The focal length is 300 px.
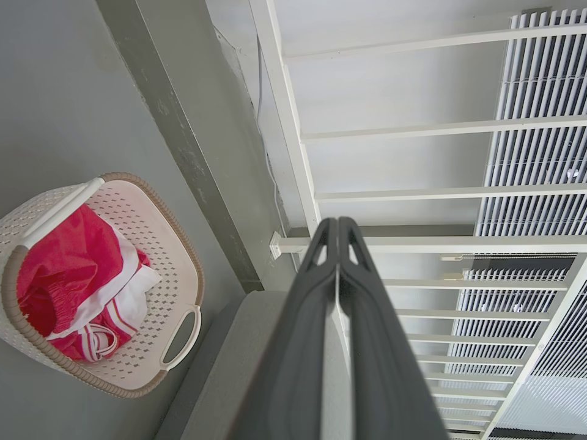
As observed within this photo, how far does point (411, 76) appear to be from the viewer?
2.645ft

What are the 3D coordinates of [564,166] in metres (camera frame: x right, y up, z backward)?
(0.676, 0.133, -0.659)

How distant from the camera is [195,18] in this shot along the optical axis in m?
0.652

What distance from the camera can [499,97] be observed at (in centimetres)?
62.1

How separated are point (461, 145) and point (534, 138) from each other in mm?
273

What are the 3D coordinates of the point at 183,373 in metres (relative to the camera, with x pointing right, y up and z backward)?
(-0.239, -0.337, -0.685)

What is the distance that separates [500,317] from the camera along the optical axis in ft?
3.307

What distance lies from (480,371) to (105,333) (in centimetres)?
143.8

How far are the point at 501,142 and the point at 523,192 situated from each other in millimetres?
152

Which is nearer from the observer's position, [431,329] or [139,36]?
[139,36]

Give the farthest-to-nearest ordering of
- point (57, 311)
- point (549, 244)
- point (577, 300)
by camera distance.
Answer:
point (577, 300) > point (549, 244) > point (57, 311)

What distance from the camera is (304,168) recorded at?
790mm

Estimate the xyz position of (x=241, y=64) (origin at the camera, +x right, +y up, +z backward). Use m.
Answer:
(-0.150, 0.455, -0.868)

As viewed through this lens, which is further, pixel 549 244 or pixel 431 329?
pixel 431 329

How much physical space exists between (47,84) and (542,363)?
185.6 cm

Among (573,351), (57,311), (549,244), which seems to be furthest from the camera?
(573,351)

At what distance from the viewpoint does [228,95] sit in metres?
0.781

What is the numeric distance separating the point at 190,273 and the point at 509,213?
86.1 centimetres

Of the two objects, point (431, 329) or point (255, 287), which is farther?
point (431, 329)

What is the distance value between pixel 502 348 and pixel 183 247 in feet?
4.293

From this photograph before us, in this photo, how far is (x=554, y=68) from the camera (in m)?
0.550

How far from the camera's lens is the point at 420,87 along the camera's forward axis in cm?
81.9

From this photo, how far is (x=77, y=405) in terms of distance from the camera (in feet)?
1.571
